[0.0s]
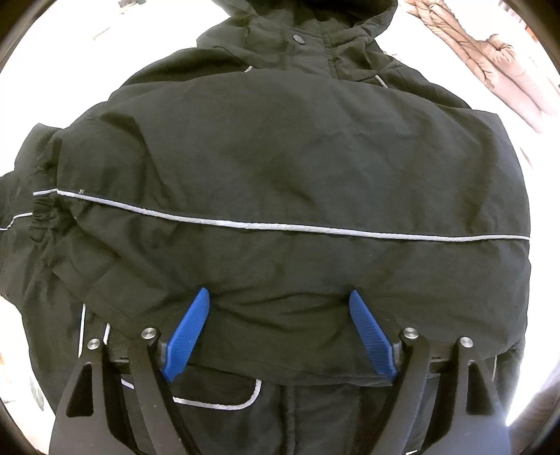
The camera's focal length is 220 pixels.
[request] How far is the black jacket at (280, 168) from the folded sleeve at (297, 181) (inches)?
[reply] 0.5
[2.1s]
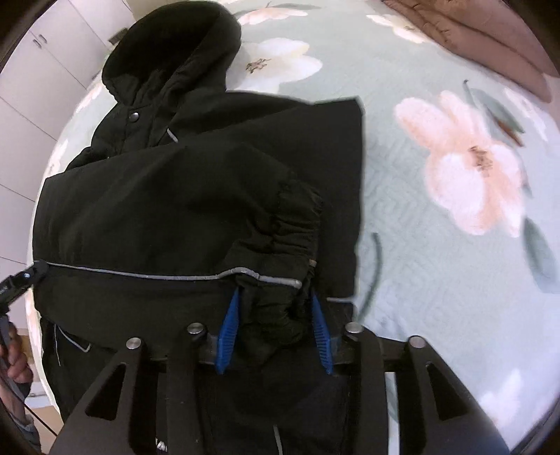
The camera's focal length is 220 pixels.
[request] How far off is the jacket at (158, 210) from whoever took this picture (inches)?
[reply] 5.5
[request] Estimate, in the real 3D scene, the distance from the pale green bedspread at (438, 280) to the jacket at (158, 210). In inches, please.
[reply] 9.2
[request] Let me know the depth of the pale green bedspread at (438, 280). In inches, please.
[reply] 5.7
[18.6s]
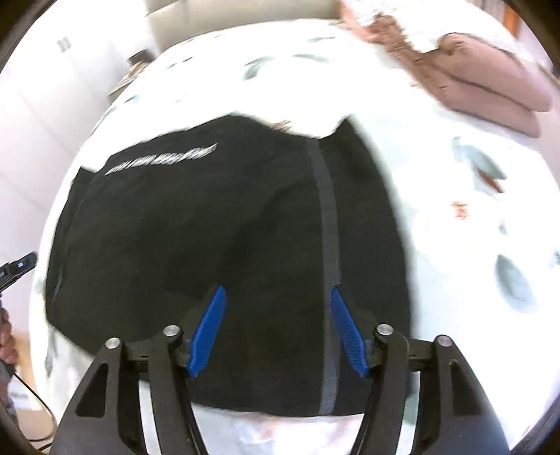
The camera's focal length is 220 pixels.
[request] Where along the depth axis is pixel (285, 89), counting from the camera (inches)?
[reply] 16.2
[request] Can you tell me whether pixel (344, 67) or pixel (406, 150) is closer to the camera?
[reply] pixel (406, 150)
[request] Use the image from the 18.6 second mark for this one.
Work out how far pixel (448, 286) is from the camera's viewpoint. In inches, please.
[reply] 8.1
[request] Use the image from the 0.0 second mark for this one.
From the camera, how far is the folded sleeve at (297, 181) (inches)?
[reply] 4.5
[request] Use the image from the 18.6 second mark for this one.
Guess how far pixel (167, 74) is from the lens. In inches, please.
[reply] 23.6
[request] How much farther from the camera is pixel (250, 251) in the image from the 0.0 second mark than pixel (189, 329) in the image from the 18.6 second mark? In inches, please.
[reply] 1.3
